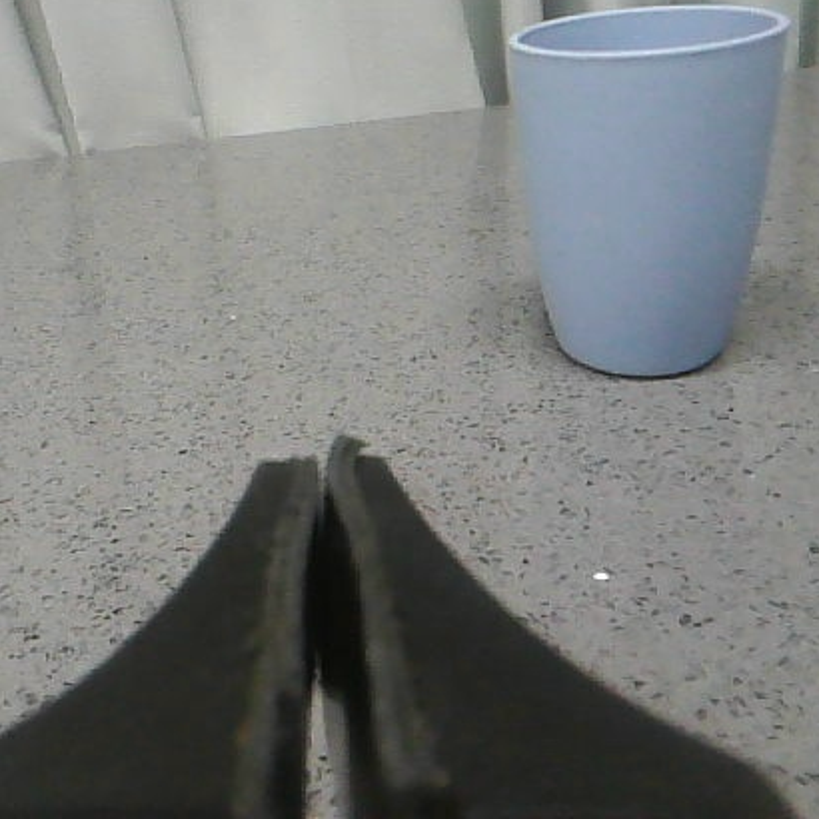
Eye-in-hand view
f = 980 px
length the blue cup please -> approximately 4.8 inches
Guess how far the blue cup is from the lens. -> approximately 10.8 inches
